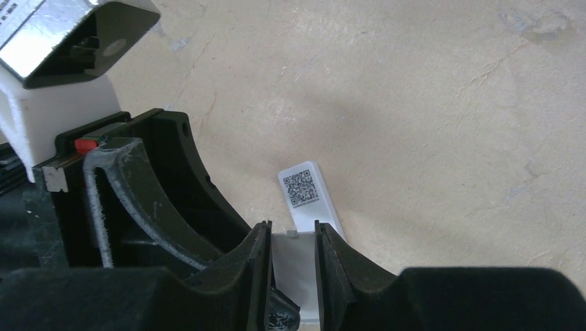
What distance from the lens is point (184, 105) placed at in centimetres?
31.9

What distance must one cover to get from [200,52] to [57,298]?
0.319 meters

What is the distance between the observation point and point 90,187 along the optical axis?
0.103m

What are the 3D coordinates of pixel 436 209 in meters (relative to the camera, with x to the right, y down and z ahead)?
(0.116, 0.033, 0.253)

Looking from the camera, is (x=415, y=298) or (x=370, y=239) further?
(x=370, y=239)

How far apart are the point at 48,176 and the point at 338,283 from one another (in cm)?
10.2

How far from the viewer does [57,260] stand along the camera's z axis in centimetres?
11.0

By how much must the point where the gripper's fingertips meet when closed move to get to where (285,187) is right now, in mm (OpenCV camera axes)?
(-10, -11, 120)

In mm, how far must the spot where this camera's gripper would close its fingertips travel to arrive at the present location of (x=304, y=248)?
15

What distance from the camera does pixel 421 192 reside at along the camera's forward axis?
0.837 ft

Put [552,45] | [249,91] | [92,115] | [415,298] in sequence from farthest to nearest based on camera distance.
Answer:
1. [249,91]
2. [552,45]
3. [92,115]
4. [415,298]

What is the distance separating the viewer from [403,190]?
0.851 ft

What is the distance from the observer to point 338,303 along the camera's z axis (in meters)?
0.072

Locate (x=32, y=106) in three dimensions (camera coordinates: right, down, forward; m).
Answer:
(-0.096, -0.023, 0.108)

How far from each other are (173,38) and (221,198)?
0.232 m

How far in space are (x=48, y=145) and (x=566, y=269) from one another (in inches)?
13.11

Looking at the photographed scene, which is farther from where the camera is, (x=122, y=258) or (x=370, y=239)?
(x=370, y=239)

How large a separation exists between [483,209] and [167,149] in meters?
0.239

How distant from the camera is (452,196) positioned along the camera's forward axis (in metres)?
0.248

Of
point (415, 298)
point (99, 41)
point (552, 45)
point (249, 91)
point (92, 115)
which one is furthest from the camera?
point (249, 91)

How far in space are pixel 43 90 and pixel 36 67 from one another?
1.6cm

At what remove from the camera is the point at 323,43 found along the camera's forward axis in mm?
273

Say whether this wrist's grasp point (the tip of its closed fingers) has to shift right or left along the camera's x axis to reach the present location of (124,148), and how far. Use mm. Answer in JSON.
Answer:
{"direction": "left", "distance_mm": 61}

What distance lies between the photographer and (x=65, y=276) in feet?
0.110

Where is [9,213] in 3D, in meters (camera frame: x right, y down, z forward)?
(-0.115, 0.017, 0.118)

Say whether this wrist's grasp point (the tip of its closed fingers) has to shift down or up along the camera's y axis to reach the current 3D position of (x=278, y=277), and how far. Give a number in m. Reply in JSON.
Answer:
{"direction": "down", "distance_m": 0.032}

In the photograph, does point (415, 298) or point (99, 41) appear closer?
point (415, 298)
